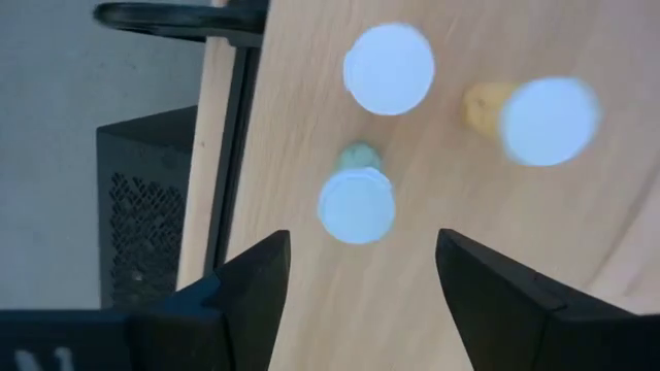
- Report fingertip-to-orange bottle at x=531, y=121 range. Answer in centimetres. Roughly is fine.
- 6 centimeters
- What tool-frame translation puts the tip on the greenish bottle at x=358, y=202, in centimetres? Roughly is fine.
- Left: 0 centimeters, up: 1 centimeter and forward: 1 centimeter
